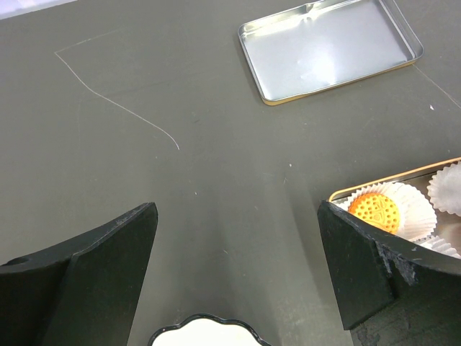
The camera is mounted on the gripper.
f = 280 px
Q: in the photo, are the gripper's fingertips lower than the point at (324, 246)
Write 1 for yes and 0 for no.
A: 0
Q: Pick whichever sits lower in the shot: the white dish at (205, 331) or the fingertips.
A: the white dish at (205, 331)
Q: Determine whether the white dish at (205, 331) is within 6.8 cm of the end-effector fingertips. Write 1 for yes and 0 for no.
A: 0
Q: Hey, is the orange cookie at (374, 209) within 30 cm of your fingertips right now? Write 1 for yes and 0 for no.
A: 1
